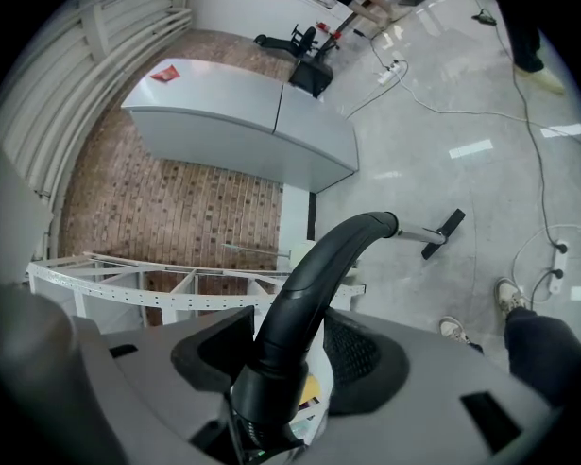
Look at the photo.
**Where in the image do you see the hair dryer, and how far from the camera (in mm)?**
No hair dryer visible.

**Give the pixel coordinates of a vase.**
Not in the image.

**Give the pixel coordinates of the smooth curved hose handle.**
(x=317, y=268)

